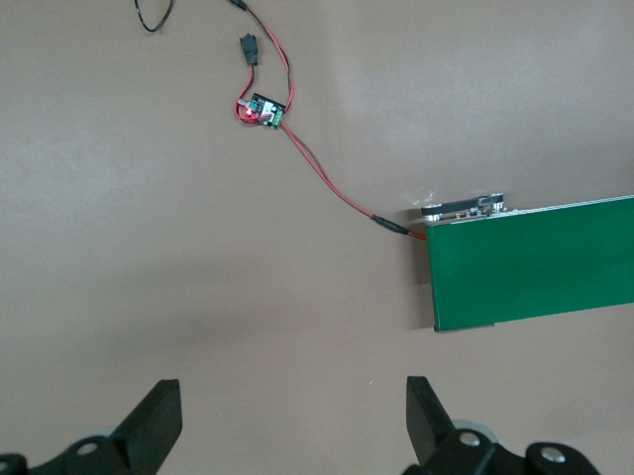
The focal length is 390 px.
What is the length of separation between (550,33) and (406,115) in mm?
230

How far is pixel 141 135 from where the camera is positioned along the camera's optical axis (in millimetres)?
551

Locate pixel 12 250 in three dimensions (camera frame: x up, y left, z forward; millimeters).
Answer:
(-13, 464, 574)

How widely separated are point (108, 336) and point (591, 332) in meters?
0.770

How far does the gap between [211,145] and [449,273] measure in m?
0.381

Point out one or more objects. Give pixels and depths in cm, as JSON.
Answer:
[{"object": "small circuit board", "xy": [261, 110], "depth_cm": 53.9}, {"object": "long dark-green conveyor belt", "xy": [535, 268], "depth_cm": 51.7}]

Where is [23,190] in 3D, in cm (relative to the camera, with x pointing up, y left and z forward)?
(7.6, 43.7, 56.0)

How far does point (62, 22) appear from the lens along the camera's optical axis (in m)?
0.524

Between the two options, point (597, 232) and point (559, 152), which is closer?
point (597, 232)

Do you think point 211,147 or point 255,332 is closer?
point 211,147

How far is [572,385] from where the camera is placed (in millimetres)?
626

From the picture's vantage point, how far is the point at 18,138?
548 mm

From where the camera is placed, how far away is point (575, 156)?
56.6 cm

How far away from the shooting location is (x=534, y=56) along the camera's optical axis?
0.543 meters

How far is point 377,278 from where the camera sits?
0.591m

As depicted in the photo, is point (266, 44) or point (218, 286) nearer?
point (266, 44)

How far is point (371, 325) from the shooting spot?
0.603m

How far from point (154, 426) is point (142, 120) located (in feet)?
1.716
